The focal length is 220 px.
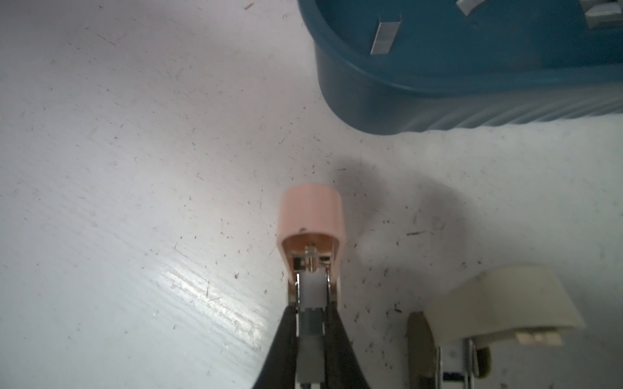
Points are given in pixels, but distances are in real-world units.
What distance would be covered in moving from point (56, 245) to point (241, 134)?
0.423ft

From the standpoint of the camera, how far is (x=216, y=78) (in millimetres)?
150

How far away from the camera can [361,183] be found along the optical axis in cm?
13.6

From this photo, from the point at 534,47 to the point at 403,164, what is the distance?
11.9 cm

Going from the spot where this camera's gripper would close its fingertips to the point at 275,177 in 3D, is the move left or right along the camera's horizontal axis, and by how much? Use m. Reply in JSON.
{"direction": "left", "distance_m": 0.021}

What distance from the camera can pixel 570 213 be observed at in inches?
5.16

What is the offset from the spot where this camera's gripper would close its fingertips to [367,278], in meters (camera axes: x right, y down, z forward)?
(0.034, -0.003, 0.033)

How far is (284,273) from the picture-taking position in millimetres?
128

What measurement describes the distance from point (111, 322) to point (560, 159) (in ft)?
0.94

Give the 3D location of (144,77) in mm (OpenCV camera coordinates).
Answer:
(-115, -74, 151)

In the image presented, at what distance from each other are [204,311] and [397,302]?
11.1 cm

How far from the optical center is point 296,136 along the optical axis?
0.14m

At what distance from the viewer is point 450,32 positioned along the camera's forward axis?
0.15 m

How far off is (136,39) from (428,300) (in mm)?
253

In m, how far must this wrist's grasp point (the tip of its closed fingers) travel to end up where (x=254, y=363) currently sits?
0.06

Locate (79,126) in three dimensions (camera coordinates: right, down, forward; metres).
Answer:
(-0.155, -0.040, 0.146)

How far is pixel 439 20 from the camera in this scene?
15.1 cm

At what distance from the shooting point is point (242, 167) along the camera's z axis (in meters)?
0.14

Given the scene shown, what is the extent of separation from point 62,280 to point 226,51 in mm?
170

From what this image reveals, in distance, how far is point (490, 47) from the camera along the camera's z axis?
14.7 centimetres

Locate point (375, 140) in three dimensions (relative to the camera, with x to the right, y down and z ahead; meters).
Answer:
(0.042, -0.031, 0.141)

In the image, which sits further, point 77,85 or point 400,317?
point 77,85

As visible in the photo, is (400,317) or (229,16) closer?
(400,317)

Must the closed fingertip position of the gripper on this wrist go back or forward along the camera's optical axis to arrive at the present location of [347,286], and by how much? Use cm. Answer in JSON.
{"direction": "forward", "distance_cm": 3.3}
